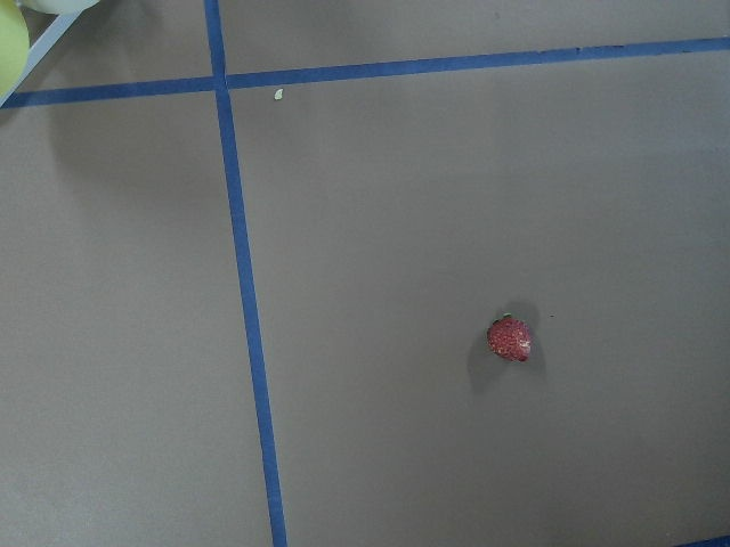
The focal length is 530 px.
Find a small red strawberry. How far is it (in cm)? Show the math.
Location: (508, 335)
Edge pixels: (491, 327), (529, 349)
Apparent span = sqrt((529 - 491)^2 + (349 - 327)^2) = 44 px
Real span: about 3.1 cm
Depth = focal length * real span / apparent span = 530 * 3.1 / 44 = 37.3 cm
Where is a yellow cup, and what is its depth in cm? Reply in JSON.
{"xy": [14, 29], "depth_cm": 27.4}
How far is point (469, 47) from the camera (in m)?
0.389
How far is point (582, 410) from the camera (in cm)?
40.9
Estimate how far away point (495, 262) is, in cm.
39.7
